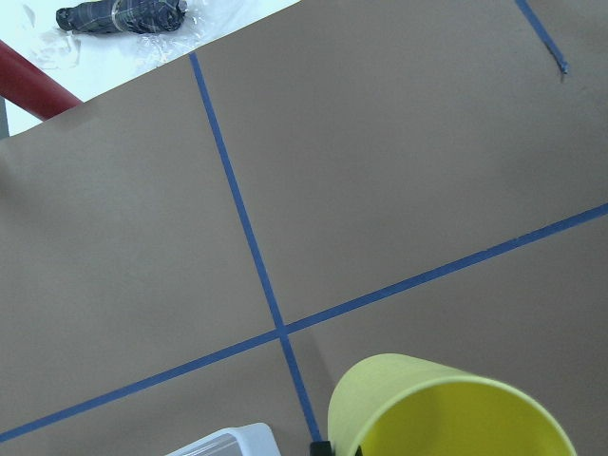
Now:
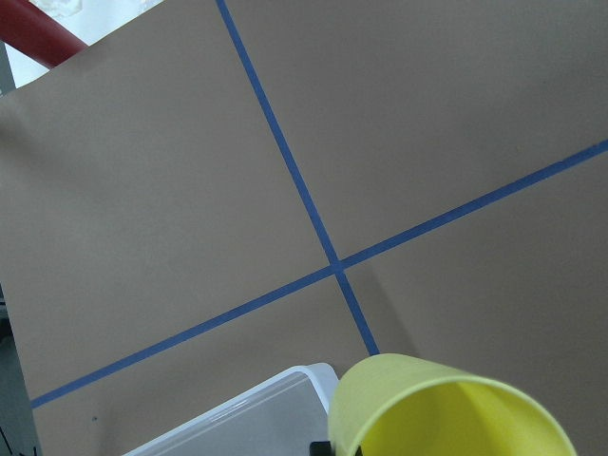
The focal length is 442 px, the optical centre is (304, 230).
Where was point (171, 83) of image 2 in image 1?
[148, 146]
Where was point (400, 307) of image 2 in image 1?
[336, 374]
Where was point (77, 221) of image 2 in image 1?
[48, 268]
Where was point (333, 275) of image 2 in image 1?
[278, 339]
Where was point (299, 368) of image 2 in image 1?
[230, 430]
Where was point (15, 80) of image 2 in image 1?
[10, 128]
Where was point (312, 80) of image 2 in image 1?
[274, 155]
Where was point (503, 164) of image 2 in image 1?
[437, 248]
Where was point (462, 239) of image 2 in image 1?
[396, 315]
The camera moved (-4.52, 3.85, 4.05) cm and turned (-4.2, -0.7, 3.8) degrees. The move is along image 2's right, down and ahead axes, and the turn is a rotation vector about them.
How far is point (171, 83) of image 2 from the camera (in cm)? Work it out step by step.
Same point in image 1: (148, 146)
Lens distortion: small
Without the rotation = (148, 146) rotated by (4.2, 0.7, -3.8) degrees = (145, 123)
Shift in y = 123 - 83 = 40 px
Pixels from centre = 123 - 230 = -107 px
Depth = (focal length * move down - pixels from centre * move ahead) / shift = (442 * 3.85 - (-107) * 4.05) / 40 = (1701.7 - (-433.35)) / 40 = 2135.05 / 40 = 53.4 cm
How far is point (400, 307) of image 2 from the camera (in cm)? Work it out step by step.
Same point in image 1: (336, 374)
Lens distortion: small
Without the rotation = (336, 374) rotated by (4.2, 0.7, -3.8) degrees = (349, 337)
Shift in x = 349 - 400 = -51 px
Pixels from centre = 349 - 304 = 45 px
Depth = (focal length * move right - pixels from centre * move ahead) / shift = (442 * (-4.52) - 45 * 4.05) / (-51) = (-1997.84 - 182.25) / (-51) = -2180.09 / (-51) = 42.7 cm
